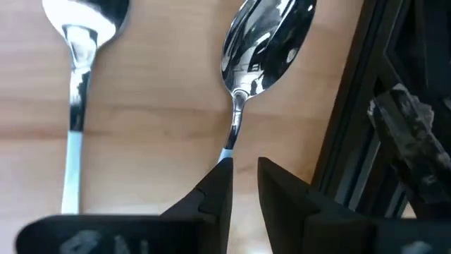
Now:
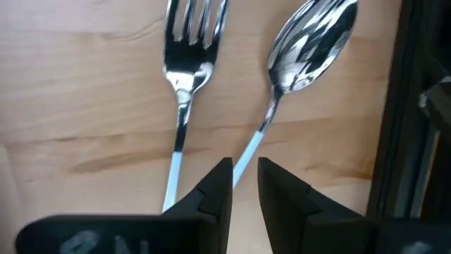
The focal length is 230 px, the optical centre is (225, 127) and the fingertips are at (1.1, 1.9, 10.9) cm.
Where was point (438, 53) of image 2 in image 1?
[394, 57]
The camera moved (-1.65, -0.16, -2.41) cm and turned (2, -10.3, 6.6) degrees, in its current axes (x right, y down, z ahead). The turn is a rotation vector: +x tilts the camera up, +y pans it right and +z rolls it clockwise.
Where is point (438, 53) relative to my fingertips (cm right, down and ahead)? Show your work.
In image 1: (394, 57)
Lens distortion: small
Without the rotation = (394, 57) rotated by (-2, 10.3, -6.6) degrees = (454, 30)
Shift in y = 30 - 53 = -23 px
Pixels from centre = 30 - 127 = -97 px
Depth = (focal length * move down - pixels from centre * move ahead) / shift = (230 * (-0.16) - (-97) * (-2.41)) / (-23) = (-36.8 - 233.77) / (-23) = -270.57 / (-23) = 11.8 cm
Right of the camera ~ 11.1 cm
Down from the camera ~ -3.8 cm
From the fingertips = (right, down, depth) - fingertips = (11.1, -3.8, 11.8) - (1.1, 1.9, 10.9) = (10.0, -5.7, 0.9) cm
If I closed now, would that point be between the fingertips? no
